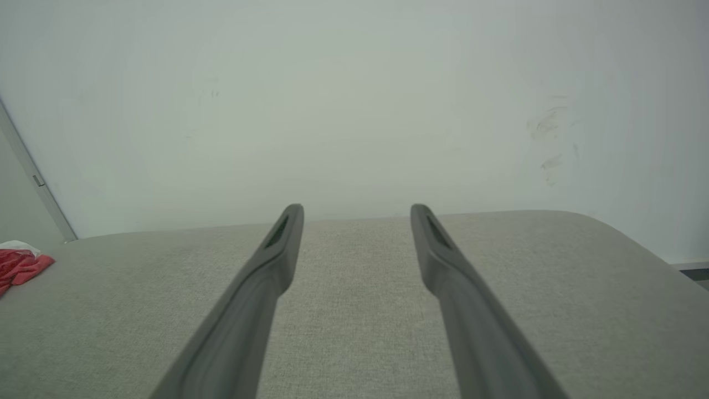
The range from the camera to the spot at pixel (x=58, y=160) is 29.2 inches.
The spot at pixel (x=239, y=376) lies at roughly 2.2 inches from the camera.
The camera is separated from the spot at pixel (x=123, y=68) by 24.5 inches.
